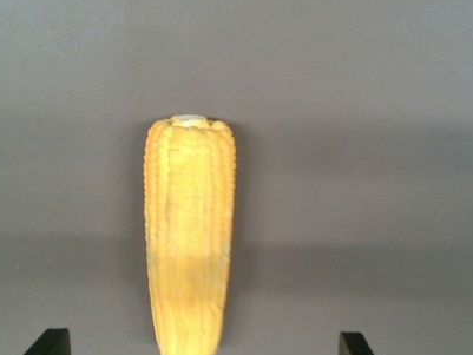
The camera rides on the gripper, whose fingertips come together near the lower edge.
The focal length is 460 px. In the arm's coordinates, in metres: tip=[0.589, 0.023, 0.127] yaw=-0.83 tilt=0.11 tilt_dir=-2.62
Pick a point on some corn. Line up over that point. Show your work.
Corn: at (191, 240)
Spot straight below the gripper: (221, 244)
Gap right in the image ~ -0.017 m
Gap up in the image ~ 0.006 m
Image right, in the arm's axes = (cos(yaw), sin(yaw)) = (cos(-0.83), sin(-0.83)) = (0.675, -0.738)
Image up, in the arm's axes = (-sin(yaw), cos(yaw)) = (0.738, 0.675)
Move = gap right * image right + gap up * image up = -0.017 * (0.675, -0.738) + 0.006 * (0.738, 0.675) = (-0.007, 0.017) m
Target = tip + move = (0.589, 0.023) + (-0.007, 0.017) = (0.582, 0.040) m
Length of the move = sqrt((-0.007)**2 + 0.017**2) = 0.018 m
Lined up to begin with (within 0.02 m)? 0.018 < 0.02, so yes
